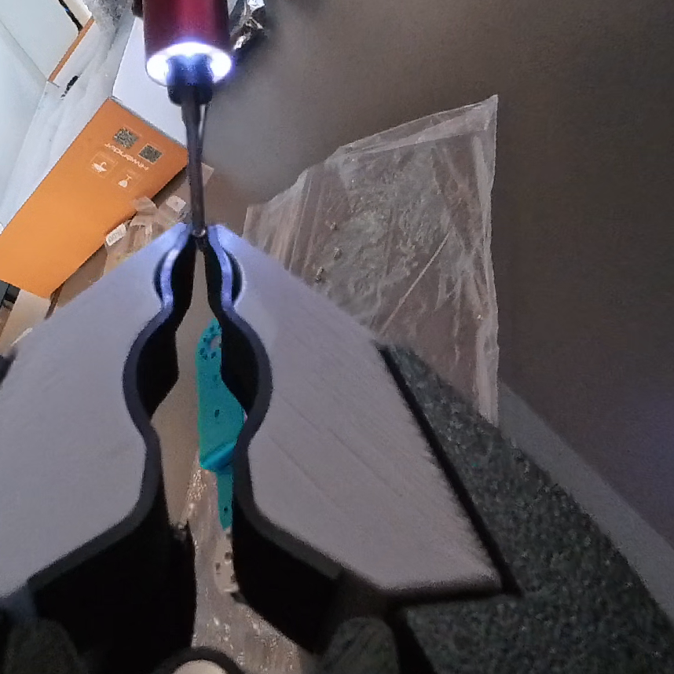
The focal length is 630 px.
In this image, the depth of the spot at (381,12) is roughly 38.4 cm.
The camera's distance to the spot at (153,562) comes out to 7.1 cm.
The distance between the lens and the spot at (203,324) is 38.2 cm.
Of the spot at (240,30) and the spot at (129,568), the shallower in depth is the spot at (129,568).
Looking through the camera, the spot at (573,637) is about 6.8 cm away.
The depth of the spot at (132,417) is 8.0 cm.
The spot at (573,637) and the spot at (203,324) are 33.3 cm apart.
